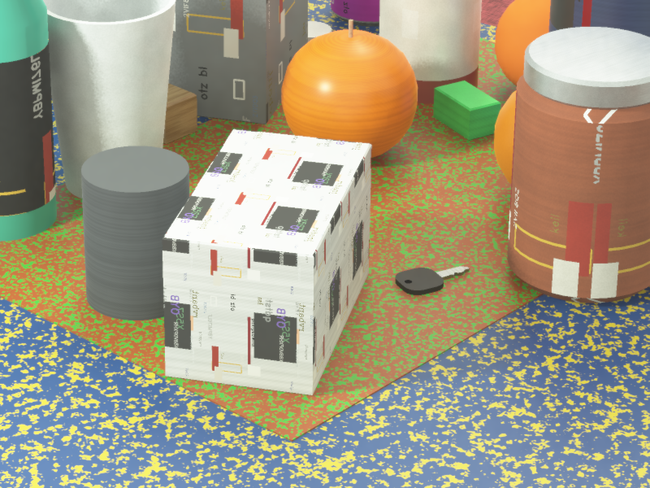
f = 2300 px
Q: Compute the depth of the jar seen at [582, 166] in camera coordinates. Roughly is fine.
A: 1.1 m
Q: What's the spatial distance between the cylinder seen at [130, 227] and the jar seen at [582, 166]? Roughly is fine.
A: 0.2 m
Q: I want the one farther from the camera, the block seen at [465, 110] or the spot at pixel [84, 201].
A: the block seen at [465, 110]
Q: Find the distance between the cylinder seen at [130, 227] and the camera. Roughly is fine.
A: 1.1 m
Q: depth of the cup seen at [108, 76]
Roughly is fine.
A: 1.2 m
Q: I need to know which is nearer the camera, the spot at pixel [106, 94] or the spot at pixel [318, 3].
A: the spot at pixel [106, 94]
Q: how far between the cup seen at [108, 76] and the block seen at [465, 110]
Roughly is fine.
A: 0.2 m
